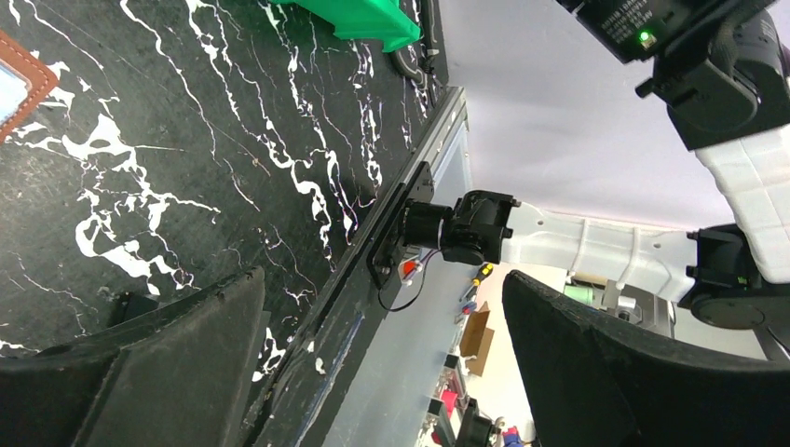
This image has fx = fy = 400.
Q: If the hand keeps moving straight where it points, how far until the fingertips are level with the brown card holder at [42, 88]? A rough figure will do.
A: 74 mm.
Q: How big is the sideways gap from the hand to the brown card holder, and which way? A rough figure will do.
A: Left by 147 mm.
